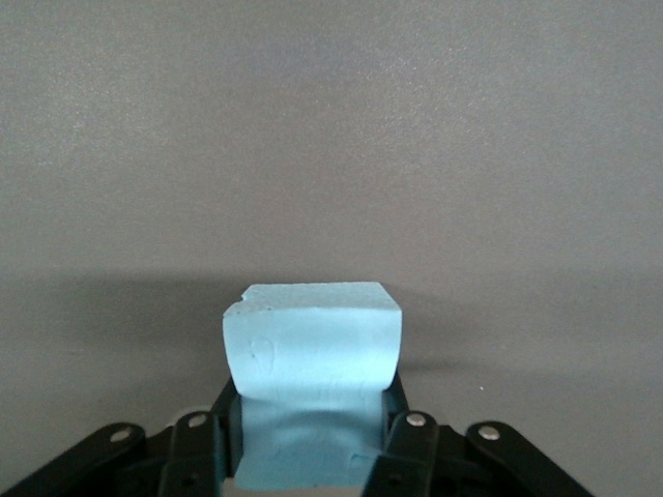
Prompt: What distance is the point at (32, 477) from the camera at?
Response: 9.5 cm

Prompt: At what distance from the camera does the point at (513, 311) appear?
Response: 19.4 cm

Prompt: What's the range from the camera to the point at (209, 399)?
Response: 19.5 cm

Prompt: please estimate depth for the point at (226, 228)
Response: 18.5 cm

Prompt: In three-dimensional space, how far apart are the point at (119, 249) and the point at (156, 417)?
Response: 8.5 cm

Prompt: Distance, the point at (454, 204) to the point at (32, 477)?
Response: 17.4 cm

